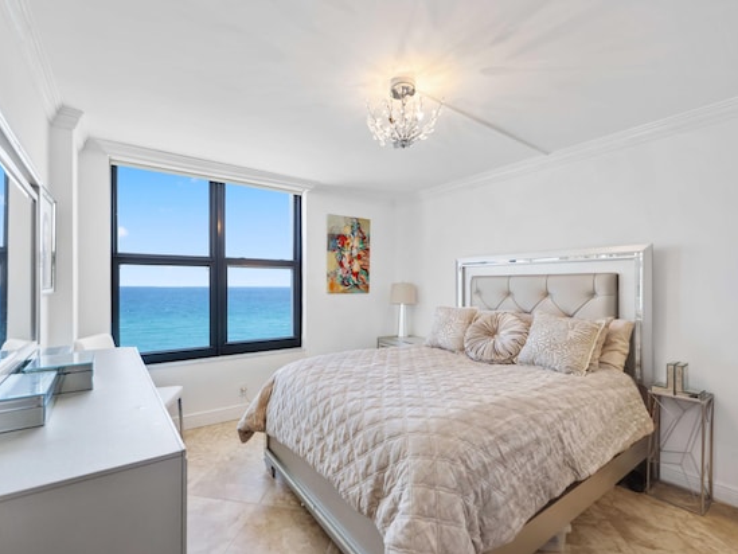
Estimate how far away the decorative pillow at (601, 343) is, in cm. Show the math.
Endpoints: (605, 318), (589, 371)
True size ≈ 36.6 cm
Size in the image = √((605 − 589)² + (371 − 318)²) = 55 px
Focal length ≈ 360 px
Distance from the camera = focal length × true size / size in the image = 360 × 36.6 / 55 = 239.6 cm
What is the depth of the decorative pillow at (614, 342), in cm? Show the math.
Endpoints: (623, 319), (611, 367)
True size ≈ 33.6 cm
Size in the image = √((623 − 611)² + (367 − 319)²) = 49 px
Distance from the camera = focal length × true size / size in the image = 360 × 33.6 / 49 = 246.9 cm
